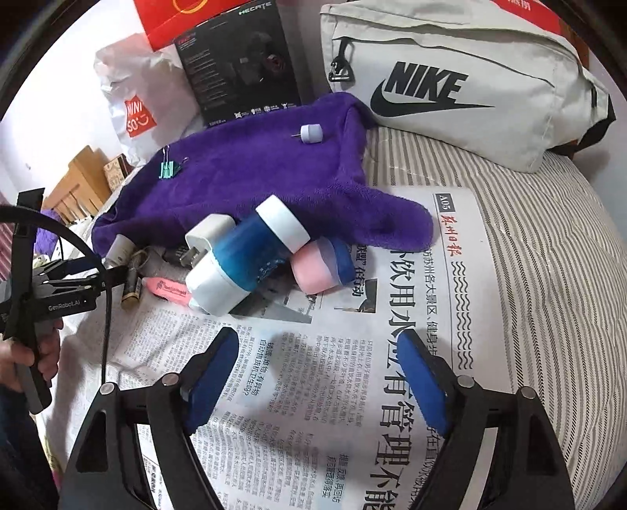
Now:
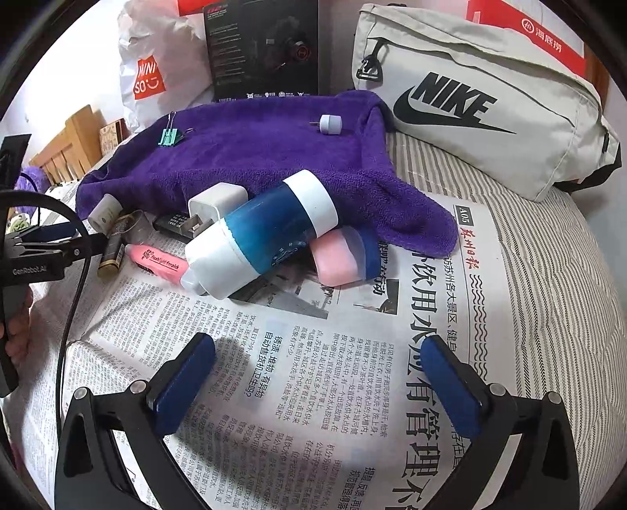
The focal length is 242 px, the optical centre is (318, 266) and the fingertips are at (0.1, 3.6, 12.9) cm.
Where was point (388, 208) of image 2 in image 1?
[359, 214]
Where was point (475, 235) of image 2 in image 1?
[457, 221]
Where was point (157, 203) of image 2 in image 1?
[163, 237]
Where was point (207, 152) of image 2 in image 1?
[203, 179]
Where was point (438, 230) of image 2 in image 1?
[410, 226]
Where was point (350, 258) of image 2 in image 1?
[323, 268]
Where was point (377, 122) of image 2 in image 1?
[348, 126]
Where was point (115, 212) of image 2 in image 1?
[129, 250]
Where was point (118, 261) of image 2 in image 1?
[137, 293]
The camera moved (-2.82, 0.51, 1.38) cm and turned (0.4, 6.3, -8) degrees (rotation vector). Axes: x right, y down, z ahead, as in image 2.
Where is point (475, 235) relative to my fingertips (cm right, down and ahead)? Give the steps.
Match in image 1: (457, 221)
Lens distortion: too large to triangulate
Estimated depth ≈ 14.8 cm
Right of the camera ≈ 11.4 cm
Down from the camera ≈ -2.2 cm
Offset = (right, down, depth) - fingertips = (11.4, -2.2, 14.8) - (0.1, 3.6, 12.9) = (11.3, -5.8, 1.9) cm
Would the fingertips close on that exact spot? no
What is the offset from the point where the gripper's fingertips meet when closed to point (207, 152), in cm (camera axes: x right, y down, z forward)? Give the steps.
Match in image 1: (203, 179)
Lens distortion: too large to triangulate
Estimated depth ≈ 23.4 cm
Right of the camera ≈ -12.8 cm
Down from the camera ≈ -13.2 cm
Offset = (right, down, depth) - fingertips = (-12.8, -13.2, 23.4) - (0.1, 3.6, 12.9) = (-12.9, -16.8, 10.5) cm
Would the fingertips close on that exact spot? no
